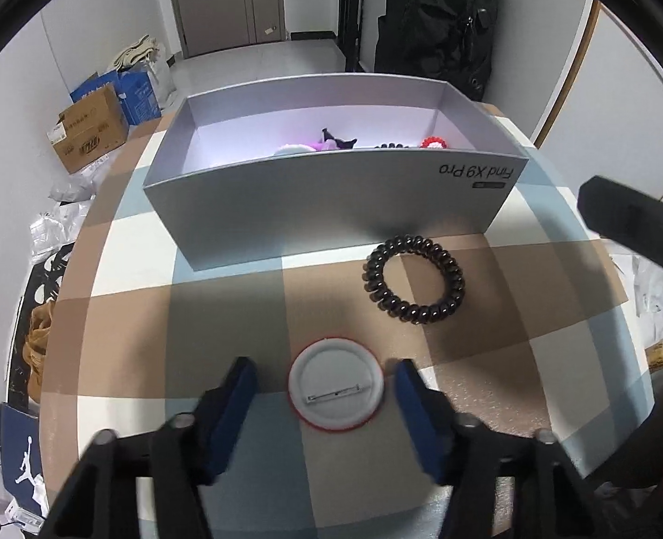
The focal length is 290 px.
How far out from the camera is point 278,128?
0.588ft

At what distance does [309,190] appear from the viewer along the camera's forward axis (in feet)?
0.379

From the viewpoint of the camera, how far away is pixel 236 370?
0.324ft

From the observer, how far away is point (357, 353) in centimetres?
12.1

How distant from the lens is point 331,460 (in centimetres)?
9.8

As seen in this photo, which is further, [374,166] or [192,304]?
[192,304]

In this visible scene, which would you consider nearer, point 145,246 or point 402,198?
point 402,198

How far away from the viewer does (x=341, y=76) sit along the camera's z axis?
0.509 feet

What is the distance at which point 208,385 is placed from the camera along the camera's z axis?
0.113 m

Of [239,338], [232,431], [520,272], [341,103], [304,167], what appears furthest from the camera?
[341,103]

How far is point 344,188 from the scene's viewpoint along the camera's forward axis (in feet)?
0.386

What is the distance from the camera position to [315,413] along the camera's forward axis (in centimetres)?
10.7

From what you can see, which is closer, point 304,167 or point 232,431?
point 232,431

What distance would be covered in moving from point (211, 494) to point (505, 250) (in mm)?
209

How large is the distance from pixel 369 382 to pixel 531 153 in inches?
11.32

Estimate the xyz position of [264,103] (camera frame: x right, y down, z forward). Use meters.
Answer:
(-0.042, -0.110, 0.162)

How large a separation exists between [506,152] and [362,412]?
0.153 m

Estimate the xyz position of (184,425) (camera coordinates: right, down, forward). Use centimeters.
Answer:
(-4.2, 4.3, 6.4)

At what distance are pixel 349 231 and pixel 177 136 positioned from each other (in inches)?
4.31

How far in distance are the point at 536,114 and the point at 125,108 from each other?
127.9 centimetres

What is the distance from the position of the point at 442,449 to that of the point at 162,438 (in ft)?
0.252

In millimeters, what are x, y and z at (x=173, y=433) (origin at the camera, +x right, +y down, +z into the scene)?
(-43, 44, 60)

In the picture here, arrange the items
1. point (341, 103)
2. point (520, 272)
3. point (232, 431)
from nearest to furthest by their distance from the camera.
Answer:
point (232, 431) < point (520, 272) < point (341, 103)
